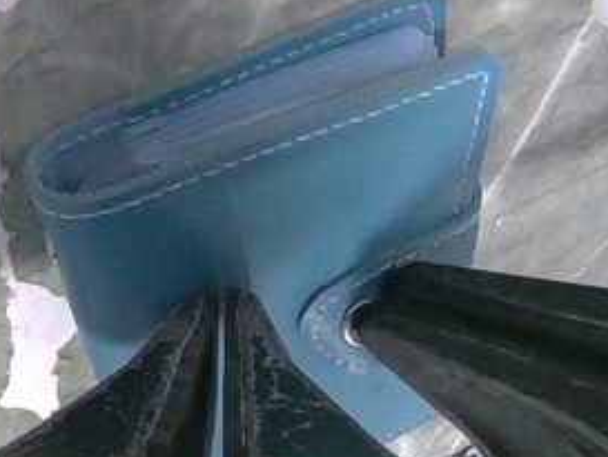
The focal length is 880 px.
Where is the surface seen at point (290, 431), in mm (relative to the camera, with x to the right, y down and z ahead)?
(-1, 20, 86)

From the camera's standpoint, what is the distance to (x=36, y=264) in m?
0.143

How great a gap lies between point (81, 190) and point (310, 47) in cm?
4.3

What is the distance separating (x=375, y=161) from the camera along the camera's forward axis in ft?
0.460

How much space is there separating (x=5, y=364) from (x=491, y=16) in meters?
0.109

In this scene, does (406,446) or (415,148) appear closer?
(415,148)

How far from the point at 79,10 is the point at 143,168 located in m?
0.024

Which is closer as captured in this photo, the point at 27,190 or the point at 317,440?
the point at 317,440

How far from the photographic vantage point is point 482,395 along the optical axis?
0.486 ft

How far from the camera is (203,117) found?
0.132 meters

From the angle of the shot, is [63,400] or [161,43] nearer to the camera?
[161,43]

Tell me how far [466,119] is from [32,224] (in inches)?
2.85

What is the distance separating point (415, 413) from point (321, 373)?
0.121 ft

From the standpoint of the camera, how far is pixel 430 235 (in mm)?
163

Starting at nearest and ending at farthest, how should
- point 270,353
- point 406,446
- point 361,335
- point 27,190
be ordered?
point 270,353, point 27,190, point 361,335, point 406,446

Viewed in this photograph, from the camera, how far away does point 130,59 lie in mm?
127

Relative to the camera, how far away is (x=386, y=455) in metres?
0.081

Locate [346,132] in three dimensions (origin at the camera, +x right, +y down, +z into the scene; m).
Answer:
(0.006, -0.015, 0.133)

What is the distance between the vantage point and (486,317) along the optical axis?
5.93 inches

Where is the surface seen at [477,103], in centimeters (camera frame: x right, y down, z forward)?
(2.8, -2.0, 14.3)

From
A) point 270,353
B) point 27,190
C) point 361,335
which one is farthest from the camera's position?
point 361,335

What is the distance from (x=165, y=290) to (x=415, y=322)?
44 mm

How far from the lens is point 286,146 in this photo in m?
0.129
